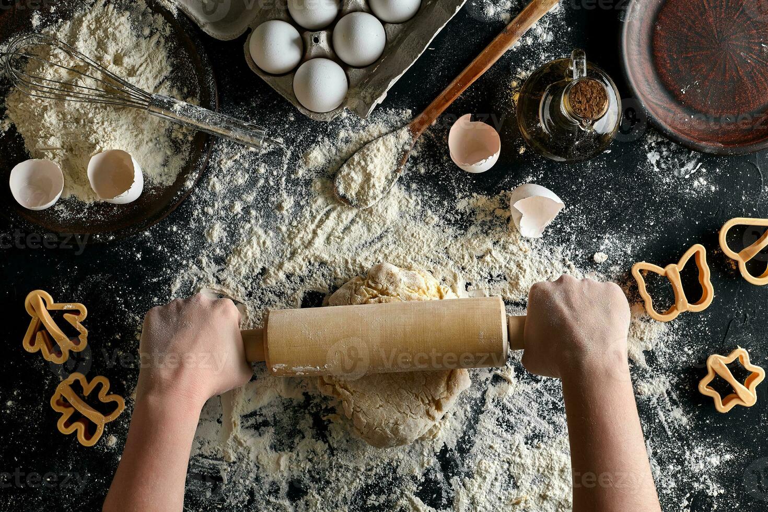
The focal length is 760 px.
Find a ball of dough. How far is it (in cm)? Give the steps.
Pixel: (395, 392)
Endpoints: (387, 263), (398, 444)
Apparent size = sqrt((398 - 387)^2 + (444 - 263)^2) = 181 px
Physical size ≈ 15.0 cm
Distance = focal length * physical size / apparent size = 760 * 15.0 / 181 = 63.0 cm
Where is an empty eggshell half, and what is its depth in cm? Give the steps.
Pixel: (474, 145)
Endpoints: (456, 121), (491, 166)
Apparent size = sqrt((491 - 456)^2 + (166 - 121)^2) = 57 px
Physical size ≈ 5.0 cm
Distance = focal length * physical size / apparent size = 760 * 5.0 / 57 = 66.7 cm
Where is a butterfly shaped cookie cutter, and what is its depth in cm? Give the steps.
Pixel: (676, 284)
Endpoints: (642, 297), (709, 272)
Apparent size = sqrt((709 - 642)^2 + (297 - 272)^2) = 72 px
Physical size ≈ 6.1 cm
Distance = focal length * physical size / apparent size = 760 * 6.1 / 72 = 64.4 cm
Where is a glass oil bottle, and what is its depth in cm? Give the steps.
Pixel: (569, 109)
Endpoints: (556, 160), (583, 50)
Apparent size = sqrt((583 - 556)^2 + (160 - 50)^2) = 113 px
Physical size ≈ 9.4 cm
Distance = focal length * physical size / apparent size = 760 * 9.4 / 113 = 63.2 cm
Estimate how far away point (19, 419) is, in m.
0.671
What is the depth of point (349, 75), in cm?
65.9
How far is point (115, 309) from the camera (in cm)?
67.3
